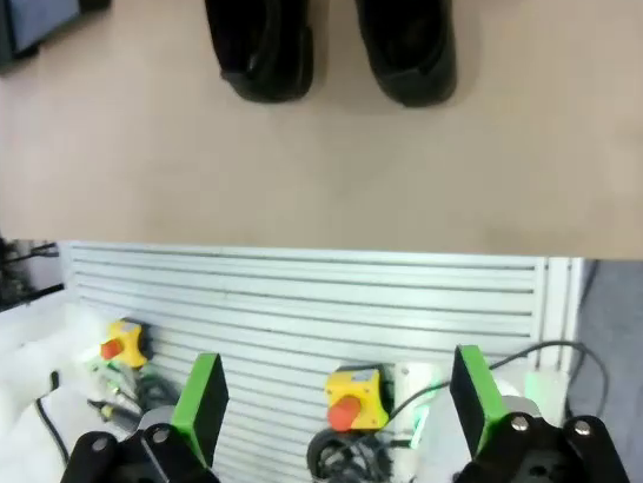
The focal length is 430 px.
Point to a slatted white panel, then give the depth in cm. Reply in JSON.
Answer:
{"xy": [310, 300], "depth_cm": 63.3}

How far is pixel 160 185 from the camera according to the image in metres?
0.534

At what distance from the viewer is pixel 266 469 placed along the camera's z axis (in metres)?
0.757

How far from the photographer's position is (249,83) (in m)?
0.347

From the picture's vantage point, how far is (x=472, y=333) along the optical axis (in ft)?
1.761

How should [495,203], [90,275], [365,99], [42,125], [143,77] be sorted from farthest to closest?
[90,275] > [42,125] > [143,77] > [365,99] > [495,203]

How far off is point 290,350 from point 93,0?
2.022 ft

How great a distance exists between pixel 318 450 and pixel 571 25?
2.240 ft

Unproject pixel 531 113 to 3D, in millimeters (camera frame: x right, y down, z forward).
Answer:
(186, -113, 337)

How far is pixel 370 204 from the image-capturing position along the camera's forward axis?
1.378ft

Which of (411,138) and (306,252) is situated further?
(306,252)

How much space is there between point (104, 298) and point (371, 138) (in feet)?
2.415

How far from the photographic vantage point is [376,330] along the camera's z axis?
0.597m

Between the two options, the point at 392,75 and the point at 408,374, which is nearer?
the point at 392,75

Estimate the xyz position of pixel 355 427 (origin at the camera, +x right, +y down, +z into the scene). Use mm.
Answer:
(46, 259, 561)

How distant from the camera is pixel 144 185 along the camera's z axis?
1.795ft

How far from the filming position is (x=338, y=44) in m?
0.397

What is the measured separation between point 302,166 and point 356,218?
79 mm
